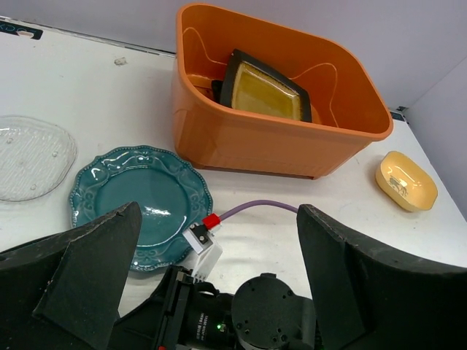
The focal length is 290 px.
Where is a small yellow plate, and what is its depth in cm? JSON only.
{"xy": [404, 181], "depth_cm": 68.8}
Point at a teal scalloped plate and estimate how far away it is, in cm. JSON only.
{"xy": [147, 175], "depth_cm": 46.2}
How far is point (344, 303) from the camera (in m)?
0.088
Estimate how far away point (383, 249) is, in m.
0.085
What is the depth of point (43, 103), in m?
0.480
